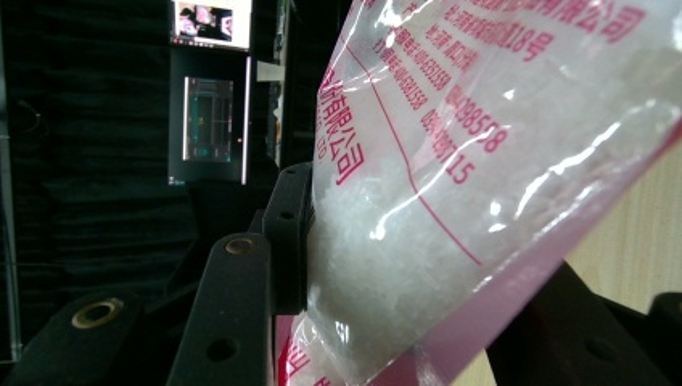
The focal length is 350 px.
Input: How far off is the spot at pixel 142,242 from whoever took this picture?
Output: 7.7ft
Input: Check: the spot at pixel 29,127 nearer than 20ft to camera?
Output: yes
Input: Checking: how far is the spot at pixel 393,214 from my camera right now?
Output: 0.2ft
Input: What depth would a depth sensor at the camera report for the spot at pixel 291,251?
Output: 0.3ft
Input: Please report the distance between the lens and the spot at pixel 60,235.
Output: 7.4ft
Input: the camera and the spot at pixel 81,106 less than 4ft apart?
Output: no
